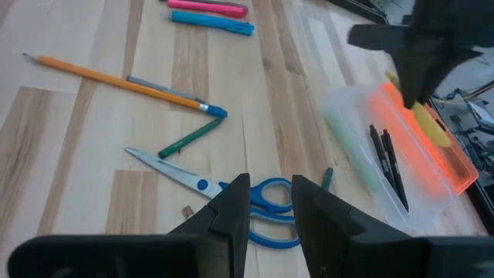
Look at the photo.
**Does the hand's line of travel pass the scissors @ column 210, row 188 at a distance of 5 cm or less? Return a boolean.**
False

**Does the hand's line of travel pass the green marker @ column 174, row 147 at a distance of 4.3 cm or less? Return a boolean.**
False

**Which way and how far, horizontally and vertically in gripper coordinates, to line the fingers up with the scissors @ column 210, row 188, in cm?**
4.8 cm to the left, then 7.7 cm down.

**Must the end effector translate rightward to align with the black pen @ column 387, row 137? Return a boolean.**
True

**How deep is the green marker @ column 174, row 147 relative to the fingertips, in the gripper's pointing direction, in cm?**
~13.8 cm.

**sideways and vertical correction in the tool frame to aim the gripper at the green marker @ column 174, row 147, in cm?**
8.5 cm to the left, then 4.0 cm down.

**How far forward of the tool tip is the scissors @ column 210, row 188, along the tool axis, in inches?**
~4.8 in.

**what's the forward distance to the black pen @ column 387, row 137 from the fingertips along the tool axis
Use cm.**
~29.2 cm.

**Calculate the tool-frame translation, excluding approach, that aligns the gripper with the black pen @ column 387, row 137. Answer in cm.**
21.9 cm to the right, then 8.4 cm down.

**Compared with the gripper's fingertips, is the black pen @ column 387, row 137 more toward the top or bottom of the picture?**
Top.

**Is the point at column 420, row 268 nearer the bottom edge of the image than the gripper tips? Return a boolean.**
True.

